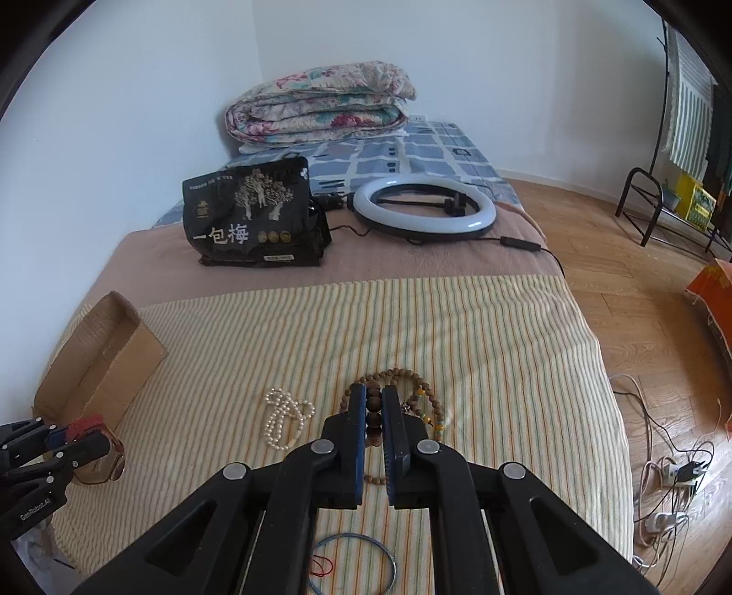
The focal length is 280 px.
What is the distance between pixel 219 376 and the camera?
0.276 m

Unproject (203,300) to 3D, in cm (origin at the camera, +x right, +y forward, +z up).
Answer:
(-23.4, 35.5, 2.6)

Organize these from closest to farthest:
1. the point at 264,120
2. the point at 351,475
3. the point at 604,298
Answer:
the point at 351,475 < the point at 604,298 < the point at 264,120

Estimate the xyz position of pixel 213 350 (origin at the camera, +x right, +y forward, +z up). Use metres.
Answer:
(-0.184, 0.301, -0.038)

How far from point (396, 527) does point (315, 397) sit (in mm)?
140

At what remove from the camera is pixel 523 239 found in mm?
410

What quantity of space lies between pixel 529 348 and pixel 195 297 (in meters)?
0.450

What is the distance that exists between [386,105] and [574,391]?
3.401 ft

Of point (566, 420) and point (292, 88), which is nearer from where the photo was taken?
point (566, 420)

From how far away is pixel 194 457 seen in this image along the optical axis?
0.707 feet

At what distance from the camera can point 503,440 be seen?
21.3cm

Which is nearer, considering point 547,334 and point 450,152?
point 547,334

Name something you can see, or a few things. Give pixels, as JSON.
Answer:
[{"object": "ring light", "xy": [423, 211]}, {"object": "brown wooden bead necklace", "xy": [374, 414]}]

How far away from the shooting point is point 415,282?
345mm

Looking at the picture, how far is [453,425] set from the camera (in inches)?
8.99

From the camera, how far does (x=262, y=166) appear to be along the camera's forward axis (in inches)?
12.26

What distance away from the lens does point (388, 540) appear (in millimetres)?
170

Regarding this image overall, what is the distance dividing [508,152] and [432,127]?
534mm
